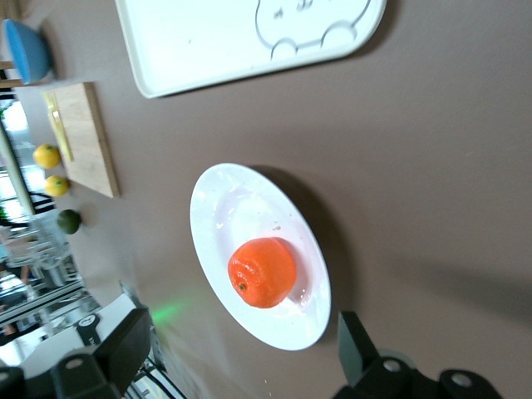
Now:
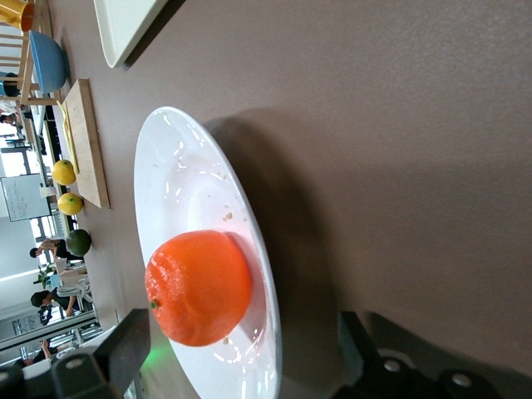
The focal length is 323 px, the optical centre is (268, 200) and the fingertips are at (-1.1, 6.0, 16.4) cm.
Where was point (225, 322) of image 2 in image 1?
[283, 293]
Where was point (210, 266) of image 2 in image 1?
[277, 262]
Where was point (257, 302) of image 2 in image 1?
[299, 280]
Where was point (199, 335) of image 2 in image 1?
[270, 302]
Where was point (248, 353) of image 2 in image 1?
[296, 310]
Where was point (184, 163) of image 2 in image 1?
[237, 193]
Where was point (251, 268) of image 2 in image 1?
[296, 261]
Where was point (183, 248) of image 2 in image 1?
[259, 253]
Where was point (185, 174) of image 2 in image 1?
[236, 198]
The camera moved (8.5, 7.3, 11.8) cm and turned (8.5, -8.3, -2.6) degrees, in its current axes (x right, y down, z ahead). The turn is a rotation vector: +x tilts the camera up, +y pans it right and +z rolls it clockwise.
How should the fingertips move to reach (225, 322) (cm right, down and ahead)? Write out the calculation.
Match in image 1: (283, 293)
Lens distortion: small
With the camera's turn undone = (283, 293) rotated by (-8.5, 8.3, 2.6) degrees = (327, 352)
Disparity in x = 327 - 225 = 102 px
Pixels from centre = 327 - 268 = 59 px
Depth = (focal length × move right - pixels from centre × move ahead) / disparity = (323 × 8.5 - 59 × 11.8) / 102 = (2745.5 - 696.2) / 102 = 2049.3 / 102 = 20.1 cm
Right of the camera = (x - centre x) × depth / focal length = (225 - 268) × 20.1 / 323 = -2.7 cm
Down from the camera = (y - centre y) × depth / focal length = (322 - 200) × 20.1 / 323 = 7.6 cm
From the fingertips = (right, down, depth) - fingertips = (-2.7, 7.6, 20.1) - (-1.1, 6.0, 16.4) = (-1.6, 1.6, 3.7) cm
Between the fingers? no
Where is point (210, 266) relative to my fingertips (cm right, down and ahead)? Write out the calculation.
Match in image 1: (277, 262)
Lens distortion: small
With the camera's turn undone = (277, 262) rotated by (-8.5, 8.3, 2.6) degrees = (322, 316)
Disparity in x = 322 - 210 = 112 px
Pixels from centre = 322 - 268 = 54 px
Depth = (focal length × move right - pixels from centre × move ahead) / disparity = (323 × 8.5 - 54 × 11.8) / 112 = (2745.5 - 637.2) / 112 = 2108.3 / 112 = 18.8 cm
Right of the camera = (x - centre x) × depth / focal length = (210 - 268) × 18.8 / 323 = -3.4 cm
Down from the camera = (y - centre y) × depth / focal length = (266 - 200) × 18.8 / 323 = 3.8 cm
From the fingertips = (right, down, depth) - fingertips = (-3.4, 3.8, 18.8) - (-1.1, 6.0, 16.4) = (-2.3, -2.2, 2.4) cm
Between the fingers? no
